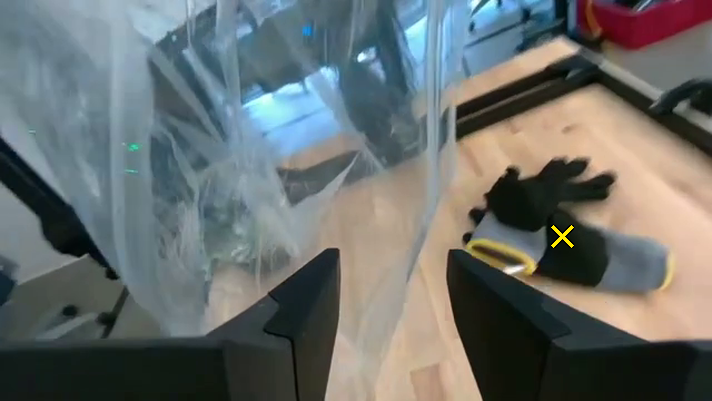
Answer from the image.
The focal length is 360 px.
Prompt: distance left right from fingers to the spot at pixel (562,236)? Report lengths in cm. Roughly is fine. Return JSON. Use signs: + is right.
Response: {"right_cm": 20}

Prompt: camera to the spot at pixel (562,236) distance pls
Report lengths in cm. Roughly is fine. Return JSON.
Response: {"answer_cm": 38}

